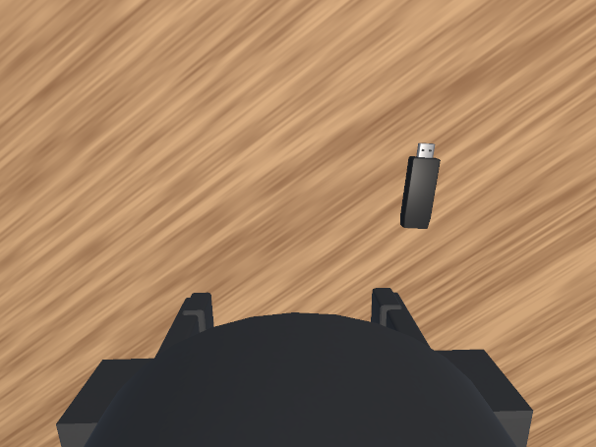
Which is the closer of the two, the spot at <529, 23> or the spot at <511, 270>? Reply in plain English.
Checking the spot at <529, 23> against the spot at <511, 270>, the one with less depth is the spot at <529, 23>.
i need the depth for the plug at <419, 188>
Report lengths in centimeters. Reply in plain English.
In camera coordinates, the plug at <419, 188> has a depth of 19.4 cm.
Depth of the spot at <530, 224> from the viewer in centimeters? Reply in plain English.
From where the picture was taken, the spot at <530, 224> is about 21.0 cm away.
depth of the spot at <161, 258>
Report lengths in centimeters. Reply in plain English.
Relative to the camera, the spot at <161, 258> sits at a depth of 20.5 cm.
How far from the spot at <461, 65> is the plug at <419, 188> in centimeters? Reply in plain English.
The direct distance between the plug at <419, 188> and the spot at <461, 65> works out to 6.1 cm.
